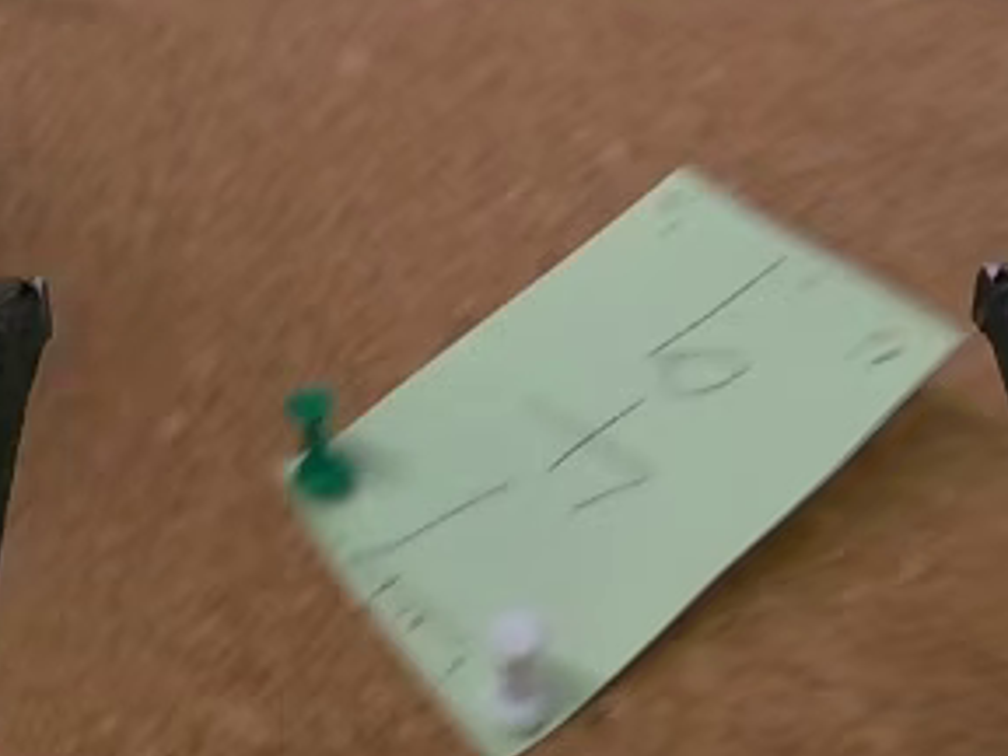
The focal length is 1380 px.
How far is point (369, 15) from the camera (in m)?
0.26
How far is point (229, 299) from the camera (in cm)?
20.8
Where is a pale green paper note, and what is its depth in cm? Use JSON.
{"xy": [642, 418], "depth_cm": 17.9}
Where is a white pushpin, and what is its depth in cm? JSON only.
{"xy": [516, 638], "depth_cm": 14.8}
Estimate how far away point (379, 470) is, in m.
0.18
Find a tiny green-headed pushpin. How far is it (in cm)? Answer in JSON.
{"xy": [320, 474], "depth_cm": 17.8}
